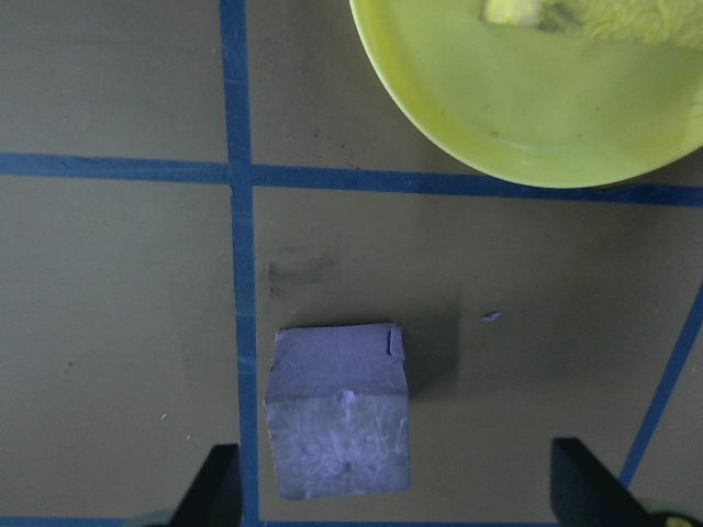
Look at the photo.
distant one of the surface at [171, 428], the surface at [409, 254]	surface at [171, 428]
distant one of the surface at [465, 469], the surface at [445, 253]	surface at [465, 469]
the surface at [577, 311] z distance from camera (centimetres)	26
